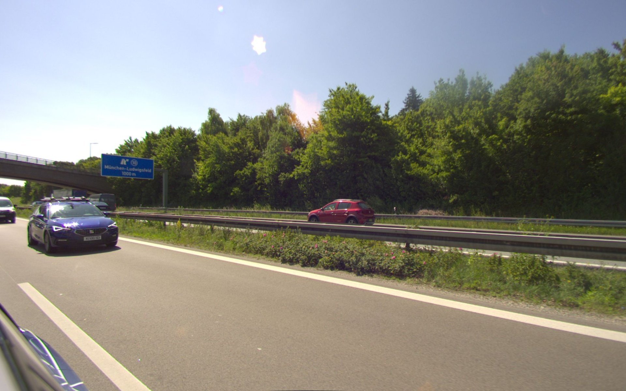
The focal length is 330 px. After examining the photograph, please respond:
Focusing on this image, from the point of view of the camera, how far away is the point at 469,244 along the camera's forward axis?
20.2 ft

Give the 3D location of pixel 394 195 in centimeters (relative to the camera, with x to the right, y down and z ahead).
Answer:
(834, 9, 3156)

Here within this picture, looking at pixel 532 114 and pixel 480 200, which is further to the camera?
pixel 480 200

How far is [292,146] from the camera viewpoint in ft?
151

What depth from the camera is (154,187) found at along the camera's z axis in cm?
6610

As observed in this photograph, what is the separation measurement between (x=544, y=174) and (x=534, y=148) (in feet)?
6.46

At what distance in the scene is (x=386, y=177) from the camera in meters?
32.9

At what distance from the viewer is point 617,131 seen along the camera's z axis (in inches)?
819

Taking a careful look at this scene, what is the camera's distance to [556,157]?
22646 mm

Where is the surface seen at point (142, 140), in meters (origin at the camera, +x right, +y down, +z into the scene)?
(-35.56, -11.35, 70.10)

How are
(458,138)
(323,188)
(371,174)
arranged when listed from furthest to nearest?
(323,188), (371,174), (458,138)

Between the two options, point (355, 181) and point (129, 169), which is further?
point (129, 169)

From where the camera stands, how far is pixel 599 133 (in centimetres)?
2543

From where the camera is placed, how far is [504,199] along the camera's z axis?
25.5 m

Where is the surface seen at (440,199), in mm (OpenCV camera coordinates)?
(11808, 436, 28887)

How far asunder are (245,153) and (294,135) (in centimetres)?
933

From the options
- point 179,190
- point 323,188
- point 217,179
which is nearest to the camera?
point 323,188

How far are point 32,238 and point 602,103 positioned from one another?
33758mm

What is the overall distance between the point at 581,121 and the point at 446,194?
10.6 metres

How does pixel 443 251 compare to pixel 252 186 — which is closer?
pixel 443 251

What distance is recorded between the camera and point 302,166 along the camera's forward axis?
38312mm

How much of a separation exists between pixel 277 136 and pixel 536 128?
28.3 meters

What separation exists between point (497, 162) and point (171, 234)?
24.9m
